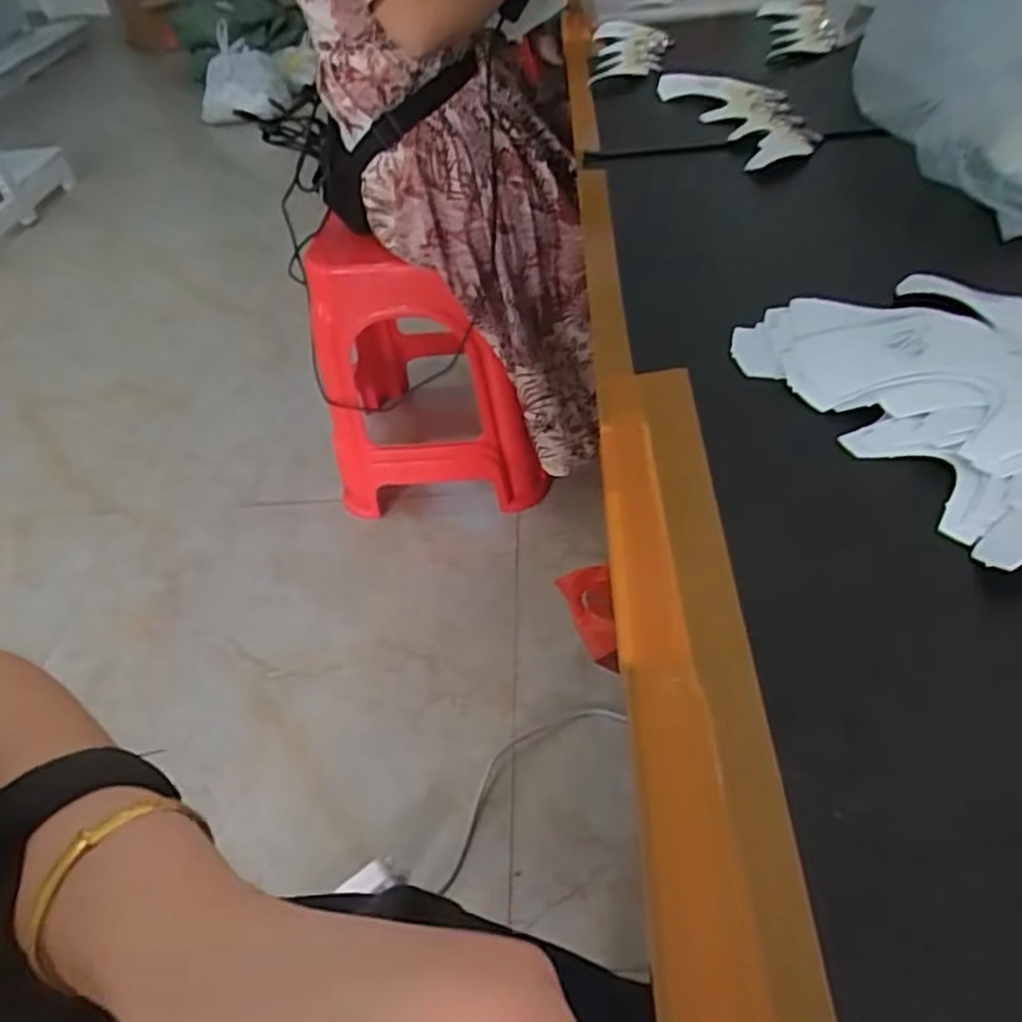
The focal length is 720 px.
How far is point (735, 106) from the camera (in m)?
0.605
